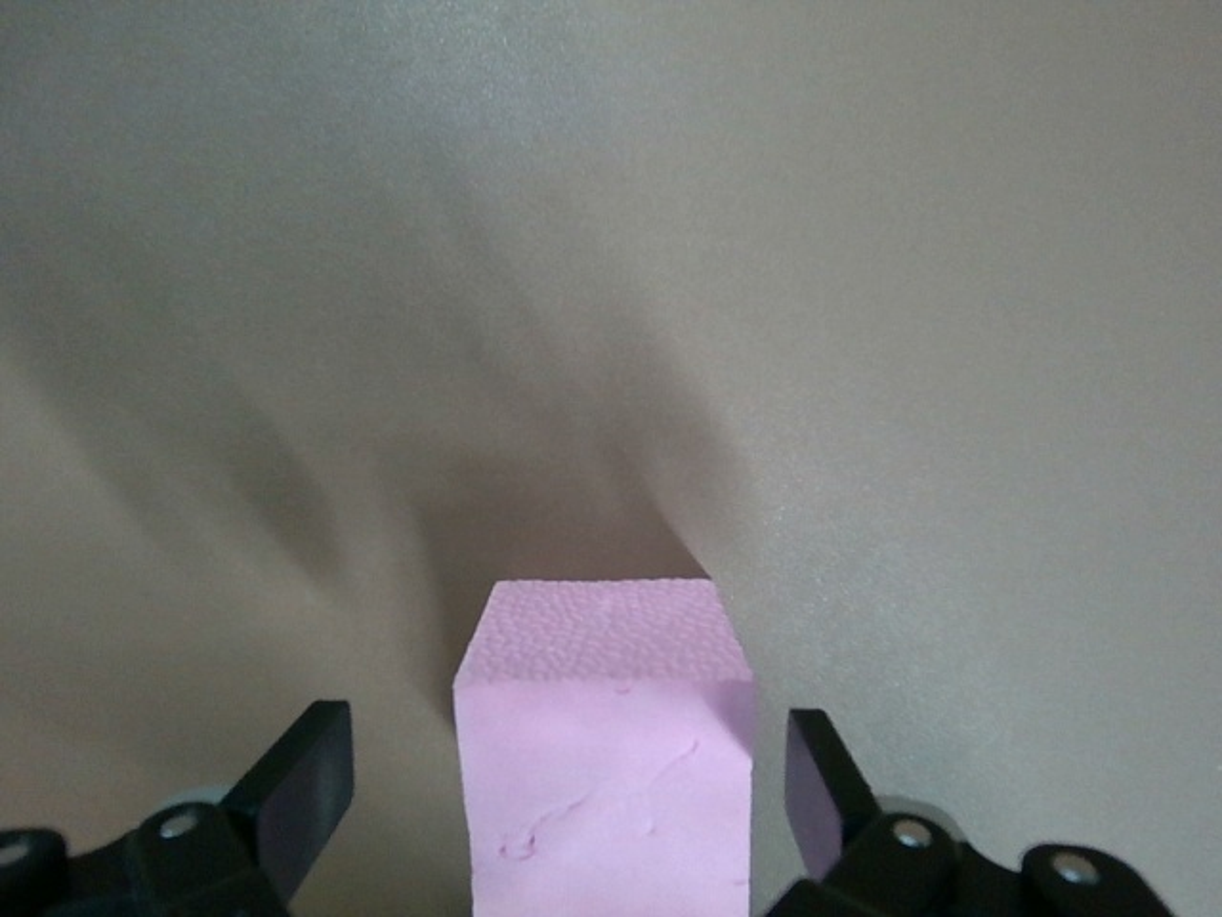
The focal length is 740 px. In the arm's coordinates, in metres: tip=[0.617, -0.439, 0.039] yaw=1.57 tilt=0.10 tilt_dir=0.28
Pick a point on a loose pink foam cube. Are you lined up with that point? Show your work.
Loose pink foam cube: at (602, 746)
Going straight down, the gripper lands at: (570, 747)
Offset right in the image ≈ 0.007 m
Offset up in the image ≈ 0.009 m
Image right, in the arm's axes = (cos(yaw), sin(yaw)) = (cos(1.57), sin(1.57)) = (0.001, 1.000)
Image up, in the arm's axes = (-sin(yaw), cos(yaw)) = (-1.000, 0.001)
Move = offset right · image right + offset up · image up = 0.007 · (0.001, 1.000) + 0.009 · (-1.000, 0.001) = (-0.009, 0.007) m
New position = tip + move = (0.617, -0.439) + (-0.009, 0.007) = (0.608, -0.432) m
Distance to move = √((-0.009)² + 0.007²) = 0.011 m
Lined up (within 0.02 m)? 0.011 < 0.02, so yes
